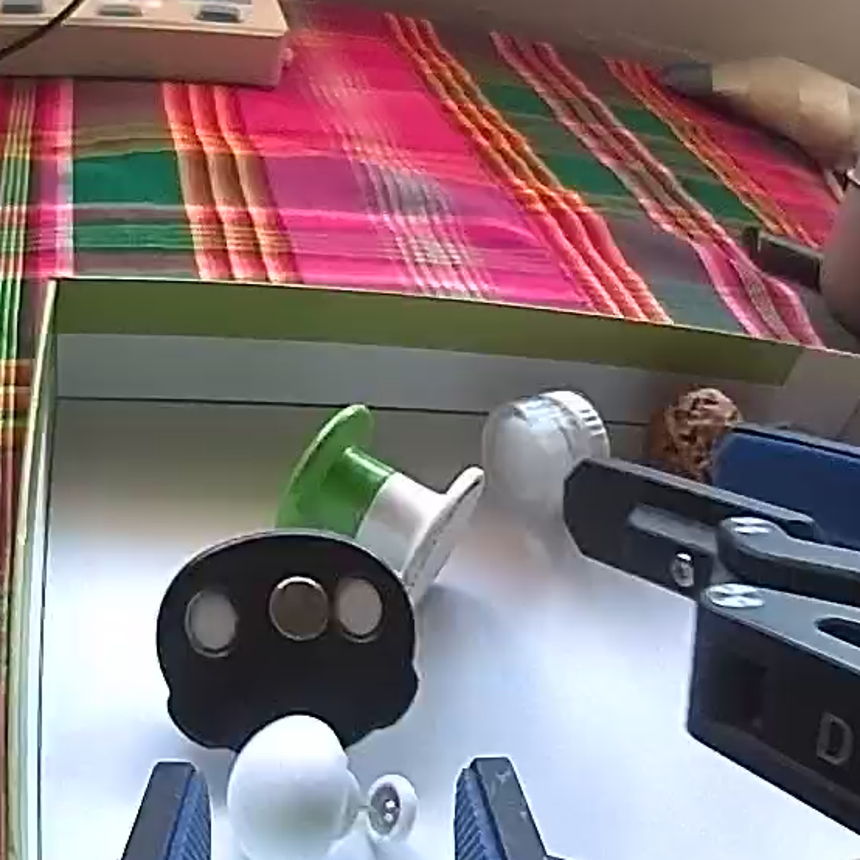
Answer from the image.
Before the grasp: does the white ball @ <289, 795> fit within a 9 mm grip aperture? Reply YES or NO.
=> NO
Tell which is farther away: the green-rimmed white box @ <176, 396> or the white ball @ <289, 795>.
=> green-rimmed white box
